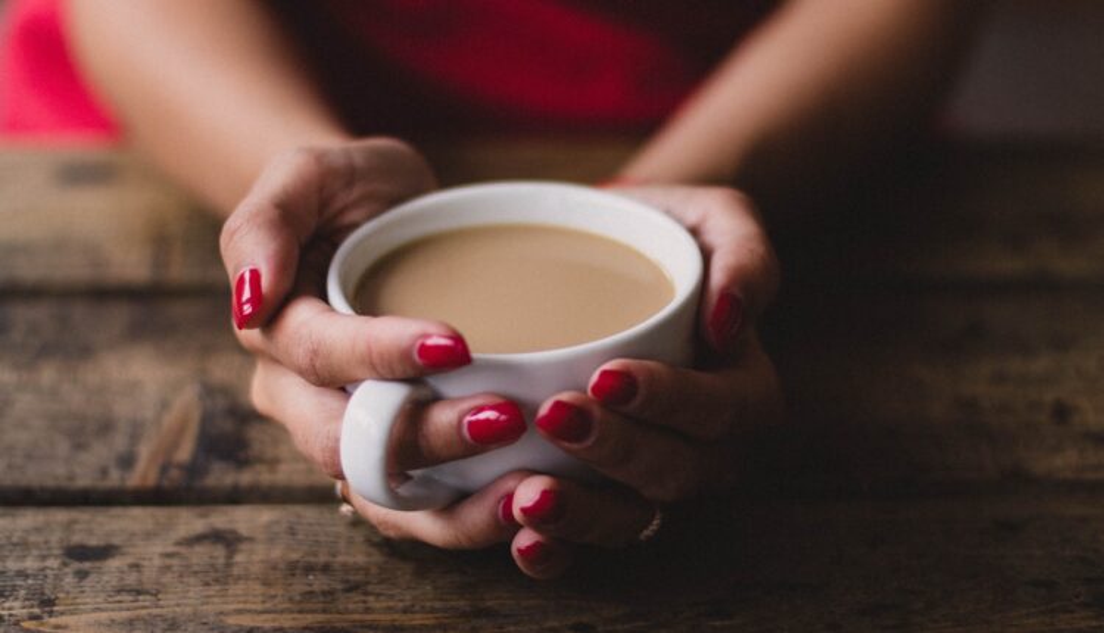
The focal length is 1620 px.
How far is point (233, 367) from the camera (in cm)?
54.3
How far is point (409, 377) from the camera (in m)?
0.402
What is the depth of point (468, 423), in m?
0.398
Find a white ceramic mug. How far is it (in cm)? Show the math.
Location: (504, 368)
Endpoints: (342, 465), (660, 212)
Apparent span = √((660 - 342)² + (465 - 212)²) = 406 px
Real span ≈ 10.7 cm
Depth = focal length × real span / apparent span = 1620 × 10.7 / 406 = 42.7 cm
